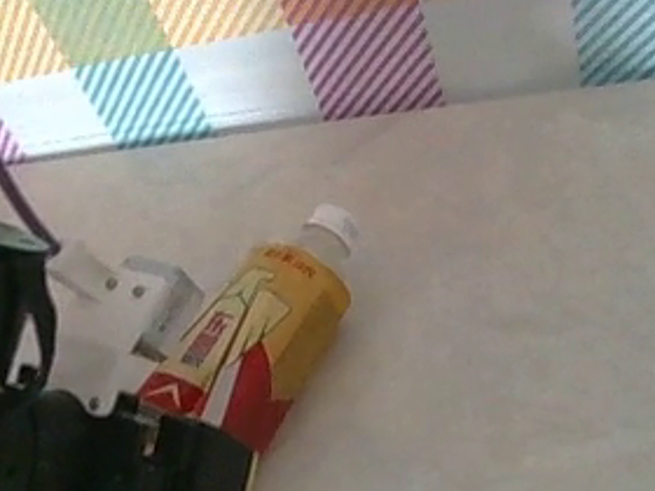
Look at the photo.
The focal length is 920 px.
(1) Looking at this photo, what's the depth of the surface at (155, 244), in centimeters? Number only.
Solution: 64.5
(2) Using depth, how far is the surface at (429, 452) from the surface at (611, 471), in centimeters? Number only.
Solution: 8.7
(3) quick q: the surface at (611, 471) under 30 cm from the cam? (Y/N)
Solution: N
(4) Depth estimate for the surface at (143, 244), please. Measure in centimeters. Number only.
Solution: 64.8
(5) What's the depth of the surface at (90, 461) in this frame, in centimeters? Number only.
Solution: 39.5
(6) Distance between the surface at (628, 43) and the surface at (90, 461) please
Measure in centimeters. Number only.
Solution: 41.9
